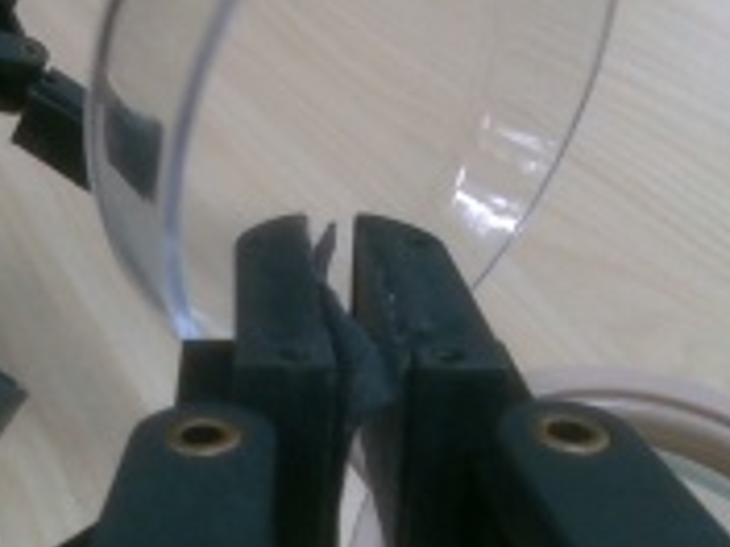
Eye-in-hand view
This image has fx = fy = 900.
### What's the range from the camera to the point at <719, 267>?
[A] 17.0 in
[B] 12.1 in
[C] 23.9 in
B

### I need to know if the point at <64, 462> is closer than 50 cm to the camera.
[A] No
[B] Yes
B

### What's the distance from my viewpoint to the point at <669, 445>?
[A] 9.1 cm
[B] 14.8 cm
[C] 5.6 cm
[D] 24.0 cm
B

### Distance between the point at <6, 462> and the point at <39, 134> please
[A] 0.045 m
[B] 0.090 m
B

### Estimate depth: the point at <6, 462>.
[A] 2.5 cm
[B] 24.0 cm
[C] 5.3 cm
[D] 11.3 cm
B

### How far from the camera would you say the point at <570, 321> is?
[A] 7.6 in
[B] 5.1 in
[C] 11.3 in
C

